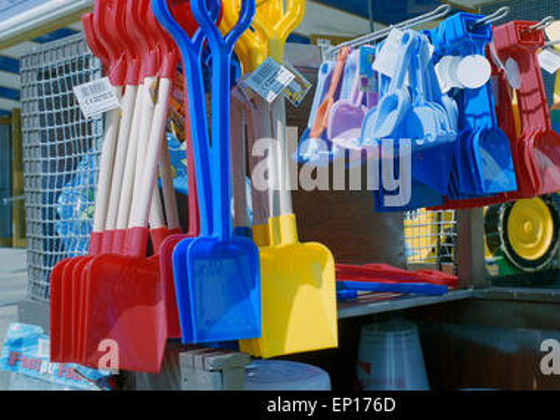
Query: Distance from the blue plastic spade at (220, 248) to the plastic bucket at (285, 376), in m?
Result: 0.42 meters or so.
